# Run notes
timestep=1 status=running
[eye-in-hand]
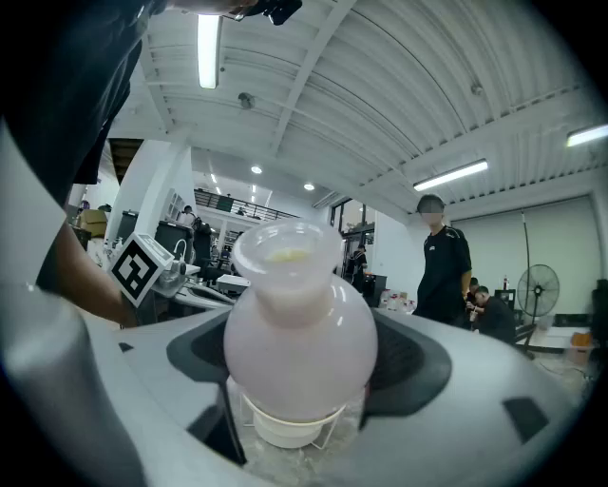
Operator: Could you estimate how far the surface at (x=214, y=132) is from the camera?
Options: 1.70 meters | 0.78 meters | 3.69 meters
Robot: 1.70 meters
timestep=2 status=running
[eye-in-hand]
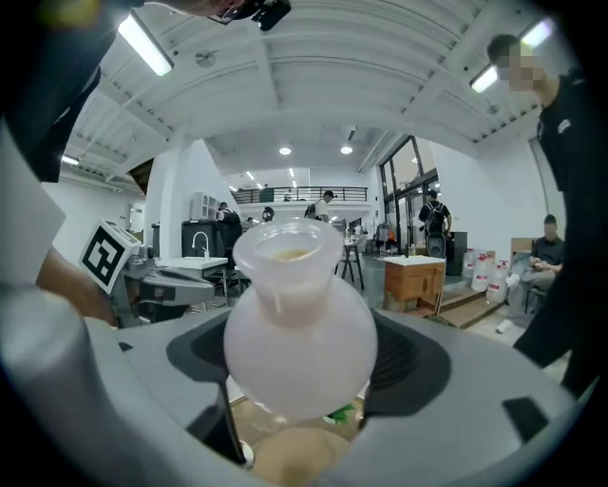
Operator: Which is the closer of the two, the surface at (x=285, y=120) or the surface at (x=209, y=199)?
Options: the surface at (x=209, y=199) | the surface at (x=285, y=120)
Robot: the surface at (x=285, y=120)
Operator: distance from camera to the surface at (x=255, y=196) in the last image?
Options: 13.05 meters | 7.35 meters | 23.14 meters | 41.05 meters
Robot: 7.35 meters
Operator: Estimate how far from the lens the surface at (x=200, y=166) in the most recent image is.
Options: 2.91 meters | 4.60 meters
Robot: 2.91 meters
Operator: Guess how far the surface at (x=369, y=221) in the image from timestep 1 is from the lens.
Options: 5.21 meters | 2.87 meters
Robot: 5.21 meters
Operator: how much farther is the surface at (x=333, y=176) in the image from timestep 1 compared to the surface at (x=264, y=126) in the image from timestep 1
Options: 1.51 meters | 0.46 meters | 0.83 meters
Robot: 0.83 meters
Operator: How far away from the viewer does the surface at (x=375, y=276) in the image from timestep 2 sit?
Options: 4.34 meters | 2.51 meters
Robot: 2.51 meters
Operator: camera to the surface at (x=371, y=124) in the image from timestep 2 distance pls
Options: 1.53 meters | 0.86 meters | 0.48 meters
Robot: 1.53 meters
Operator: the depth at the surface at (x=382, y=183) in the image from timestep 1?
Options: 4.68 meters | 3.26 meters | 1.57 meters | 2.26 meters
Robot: 2.26 meters
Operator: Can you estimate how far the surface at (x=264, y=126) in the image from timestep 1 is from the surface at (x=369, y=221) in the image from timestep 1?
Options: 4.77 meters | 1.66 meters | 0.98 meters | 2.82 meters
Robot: 4.77 meters
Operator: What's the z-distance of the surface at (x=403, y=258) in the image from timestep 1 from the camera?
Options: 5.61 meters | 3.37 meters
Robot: 3.37 meters
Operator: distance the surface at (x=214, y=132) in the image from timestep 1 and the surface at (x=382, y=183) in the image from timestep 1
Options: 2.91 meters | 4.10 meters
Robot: 2.91 meters
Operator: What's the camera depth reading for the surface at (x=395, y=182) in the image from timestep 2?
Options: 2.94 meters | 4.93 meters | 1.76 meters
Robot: 4.93 meters
